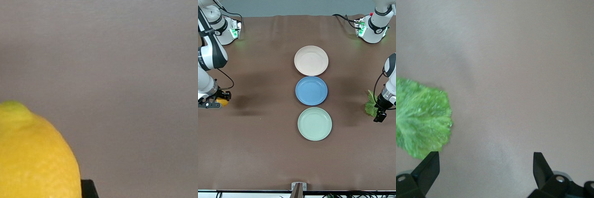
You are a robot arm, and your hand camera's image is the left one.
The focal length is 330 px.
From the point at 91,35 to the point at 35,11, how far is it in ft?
0.16

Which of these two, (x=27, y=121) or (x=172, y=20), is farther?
(x=172, y=20)

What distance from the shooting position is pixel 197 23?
28.1cm

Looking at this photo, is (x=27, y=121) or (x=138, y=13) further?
(x=138, y=13)

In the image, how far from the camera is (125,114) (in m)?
0.29

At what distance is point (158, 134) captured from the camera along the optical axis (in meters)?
0.30

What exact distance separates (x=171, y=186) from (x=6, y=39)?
0.20 metres

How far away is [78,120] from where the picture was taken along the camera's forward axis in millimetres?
280

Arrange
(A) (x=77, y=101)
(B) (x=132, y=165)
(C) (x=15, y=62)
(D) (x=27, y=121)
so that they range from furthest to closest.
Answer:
1. (B) (x=132, y=165)
2. (A) (x=77, y=101)
3. (C) (x=15, y=62)
4. (D) (x=27, y=121)

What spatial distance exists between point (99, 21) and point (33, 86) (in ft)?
0.25

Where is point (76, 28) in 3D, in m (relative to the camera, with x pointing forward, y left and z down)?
(0.259, 0.018, -0.057)

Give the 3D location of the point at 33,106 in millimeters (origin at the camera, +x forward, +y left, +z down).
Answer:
(268, 55, 7)

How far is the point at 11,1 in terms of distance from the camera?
0.794ft

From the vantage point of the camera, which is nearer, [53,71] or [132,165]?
[53,71]

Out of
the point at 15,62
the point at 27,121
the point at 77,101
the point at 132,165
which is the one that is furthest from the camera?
the point at 132,165

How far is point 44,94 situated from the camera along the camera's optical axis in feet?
0.88

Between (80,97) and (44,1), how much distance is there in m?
0.09

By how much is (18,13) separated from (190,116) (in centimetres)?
17.1

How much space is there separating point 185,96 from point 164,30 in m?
0.06

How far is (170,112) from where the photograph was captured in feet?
0.97

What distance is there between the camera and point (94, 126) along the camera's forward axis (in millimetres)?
284

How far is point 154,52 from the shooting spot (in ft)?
0.92

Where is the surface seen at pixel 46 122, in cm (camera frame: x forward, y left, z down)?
(15.0, 2.4, 1.1)
